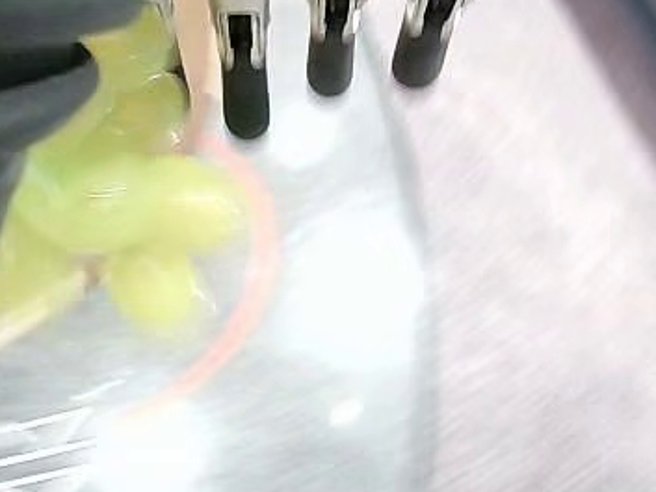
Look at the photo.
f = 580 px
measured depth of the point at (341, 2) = 0.156 metres
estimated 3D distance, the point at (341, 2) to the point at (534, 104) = 0.735 metres
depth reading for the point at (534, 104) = 0.824 metres
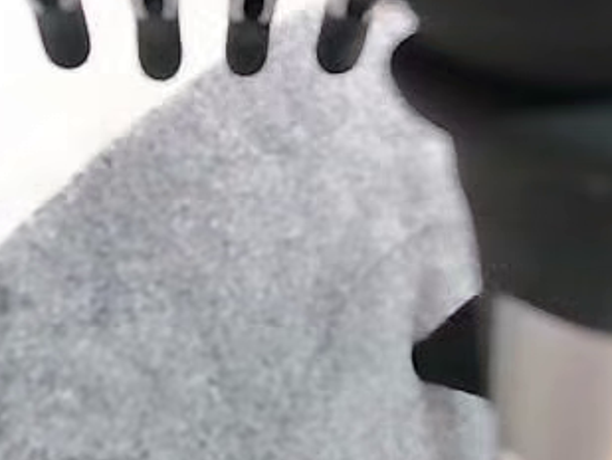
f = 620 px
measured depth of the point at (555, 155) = 0.052 metres
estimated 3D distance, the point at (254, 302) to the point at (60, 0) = 0.522 metres
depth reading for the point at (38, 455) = 0.517 metres
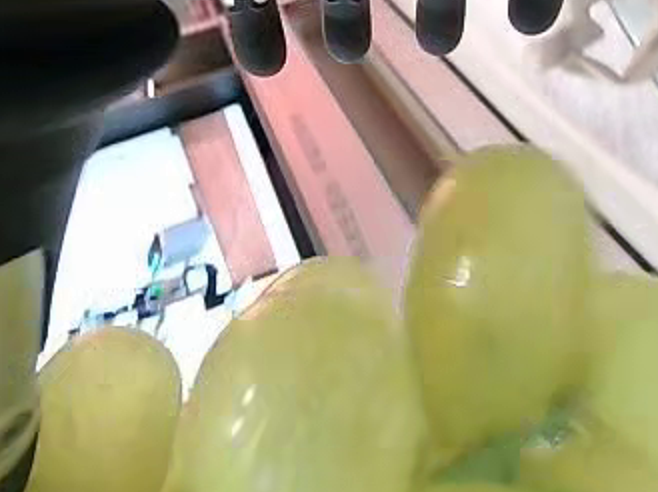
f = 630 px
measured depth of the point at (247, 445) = 0.046 metres
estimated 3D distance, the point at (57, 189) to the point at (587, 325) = 0.048 metres
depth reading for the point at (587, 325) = 0.052 metres
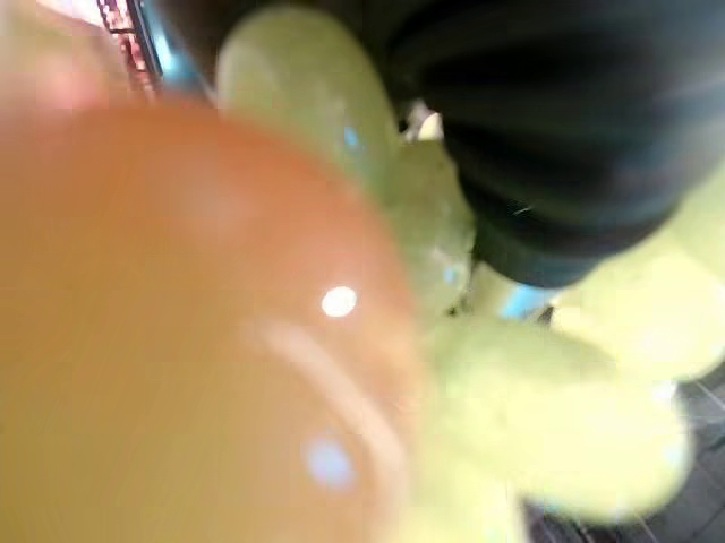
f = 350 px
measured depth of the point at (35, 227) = 0.036 metres
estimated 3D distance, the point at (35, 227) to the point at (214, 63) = 0.045 metres
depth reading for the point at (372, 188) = 0.076 metres
